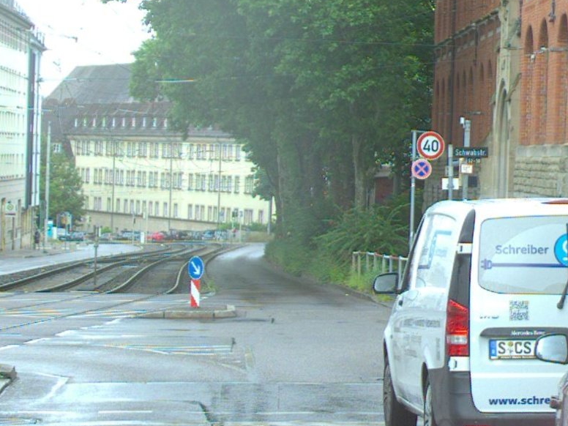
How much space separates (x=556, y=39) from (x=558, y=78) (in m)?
0.95

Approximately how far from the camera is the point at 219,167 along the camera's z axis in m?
45.5

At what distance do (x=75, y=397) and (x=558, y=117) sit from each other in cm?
3680

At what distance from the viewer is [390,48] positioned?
78.5 meters

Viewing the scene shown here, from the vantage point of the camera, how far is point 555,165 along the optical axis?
5927 centimetres

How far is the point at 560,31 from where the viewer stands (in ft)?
197

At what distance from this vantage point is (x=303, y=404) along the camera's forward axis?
23679 millimetres

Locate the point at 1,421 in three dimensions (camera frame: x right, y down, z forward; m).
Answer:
(-2.43, 1.78, 21.69)

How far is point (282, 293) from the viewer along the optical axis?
45659 mm

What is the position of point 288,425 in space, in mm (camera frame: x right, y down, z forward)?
(42, 1788, 21239)

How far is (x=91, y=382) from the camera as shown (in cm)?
2704

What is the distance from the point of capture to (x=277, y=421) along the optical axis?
69.5 ft

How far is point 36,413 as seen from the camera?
74.0 feet

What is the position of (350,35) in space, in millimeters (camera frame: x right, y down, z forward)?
(2025, -5321, 75822)
